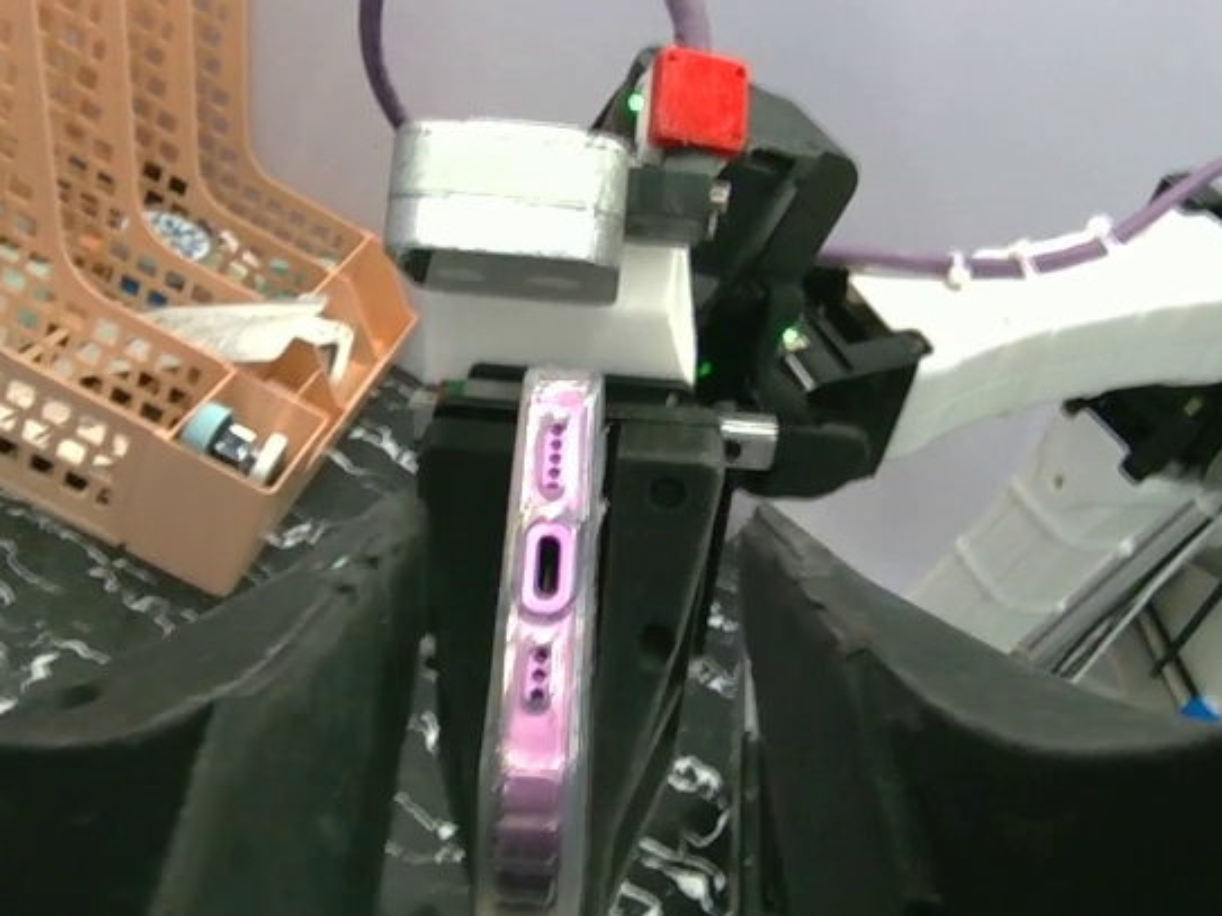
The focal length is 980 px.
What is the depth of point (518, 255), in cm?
16.7
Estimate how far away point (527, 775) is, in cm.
10.0
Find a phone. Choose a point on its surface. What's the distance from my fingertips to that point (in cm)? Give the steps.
Where the fingertips would meet: at (579, 515), depth ≈ 14.9 cm
Phone: at (529, 845), depth ≈ 9.8 cm
Forward = object depth - fingertip depth = 9.8 - 14.9 = -5.1 cm
Right of the fingertips ≈ -0.4 cm
Down from the fingertips ≈ 2.8 cm
Distance = √(forward² + right² + down²) = √((-5.1)² + (-0.4)² + 2.8²) = 5.8 cm
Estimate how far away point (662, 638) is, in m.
0.204
